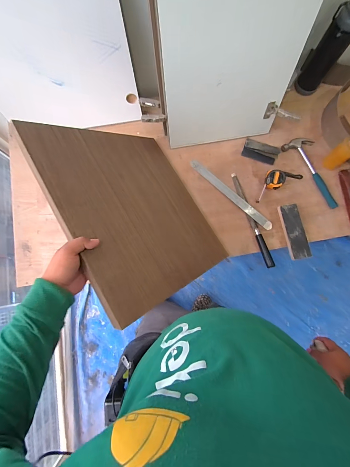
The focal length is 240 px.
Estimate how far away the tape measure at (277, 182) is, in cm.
77.6
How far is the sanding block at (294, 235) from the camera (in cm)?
75.0
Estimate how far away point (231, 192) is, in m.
0.777
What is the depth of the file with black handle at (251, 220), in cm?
76.1
